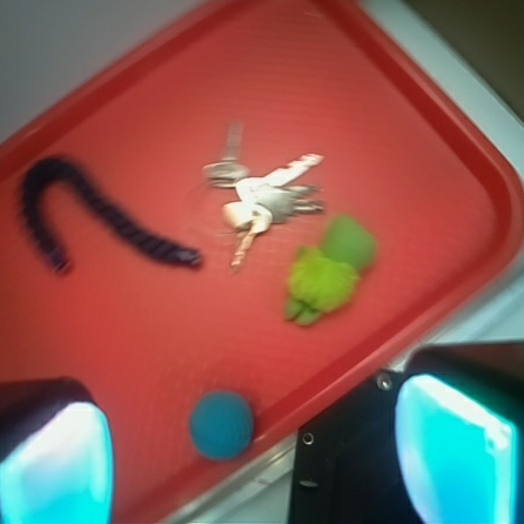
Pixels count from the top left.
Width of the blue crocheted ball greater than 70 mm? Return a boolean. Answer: False
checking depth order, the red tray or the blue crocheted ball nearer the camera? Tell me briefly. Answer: The blue crocheted ball, by the look of it.
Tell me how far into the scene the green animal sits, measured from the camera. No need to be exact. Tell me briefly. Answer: Around 253 mm.
